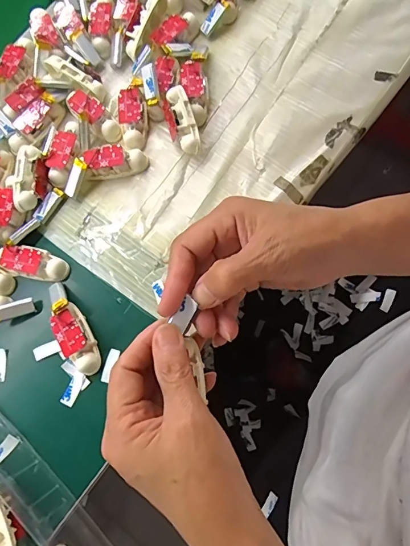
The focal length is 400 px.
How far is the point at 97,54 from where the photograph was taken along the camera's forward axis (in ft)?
1.28

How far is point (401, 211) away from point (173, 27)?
0.28 meters

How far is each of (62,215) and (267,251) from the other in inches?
8.47

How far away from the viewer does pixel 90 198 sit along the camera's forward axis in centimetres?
36.6

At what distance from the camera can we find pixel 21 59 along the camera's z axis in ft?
1.27

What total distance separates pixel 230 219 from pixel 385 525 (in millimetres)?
261

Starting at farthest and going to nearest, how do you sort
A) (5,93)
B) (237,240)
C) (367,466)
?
(5,93) > (367,466) > (237,240)

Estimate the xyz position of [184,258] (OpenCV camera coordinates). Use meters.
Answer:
(-0.013, -0.009, 0.250)

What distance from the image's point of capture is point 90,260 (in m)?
0.35

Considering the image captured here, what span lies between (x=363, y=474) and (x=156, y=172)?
318 mm

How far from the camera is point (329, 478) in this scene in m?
0.36

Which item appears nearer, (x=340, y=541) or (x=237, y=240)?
(x=237, y=240)

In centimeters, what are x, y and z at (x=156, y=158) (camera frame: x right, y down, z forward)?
(-4.5, -10.6, 37.0)

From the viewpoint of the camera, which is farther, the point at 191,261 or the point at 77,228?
the point at 77,228

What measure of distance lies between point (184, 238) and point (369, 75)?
0.26 meters

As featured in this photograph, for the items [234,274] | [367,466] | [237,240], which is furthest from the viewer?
[367,466]

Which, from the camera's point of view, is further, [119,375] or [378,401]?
[378,401]

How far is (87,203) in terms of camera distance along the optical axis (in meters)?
0.36

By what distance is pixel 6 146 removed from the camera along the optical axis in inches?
14.75

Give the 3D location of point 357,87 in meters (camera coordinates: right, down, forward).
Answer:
(0.141, -0.171, 0.367)

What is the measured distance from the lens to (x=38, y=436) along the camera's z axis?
320mm

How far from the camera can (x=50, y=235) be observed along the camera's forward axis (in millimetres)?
360

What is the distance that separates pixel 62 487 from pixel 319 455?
9.25 inches
